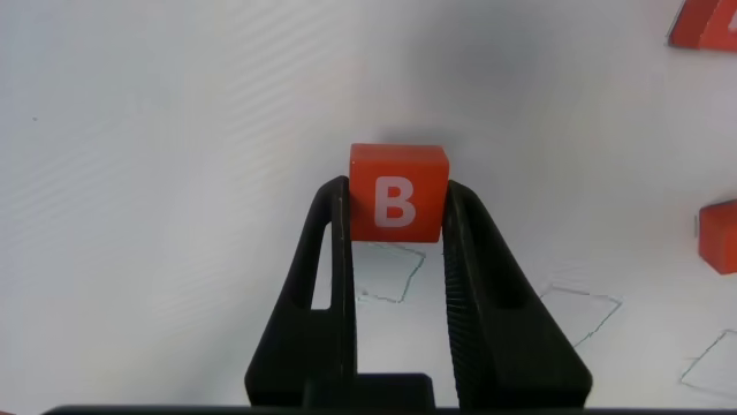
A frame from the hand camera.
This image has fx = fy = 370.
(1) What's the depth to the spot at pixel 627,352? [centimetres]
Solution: 21.8
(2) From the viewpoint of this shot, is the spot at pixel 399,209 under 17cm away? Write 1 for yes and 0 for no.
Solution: 1
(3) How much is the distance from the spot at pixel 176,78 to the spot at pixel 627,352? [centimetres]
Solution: 27.9
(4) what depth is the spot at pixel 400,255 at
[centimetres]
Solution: 19.1
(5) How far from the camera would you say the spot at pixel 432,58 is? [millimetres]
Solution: 144
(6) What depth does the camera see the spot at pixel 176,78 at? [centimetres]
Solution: 15.3
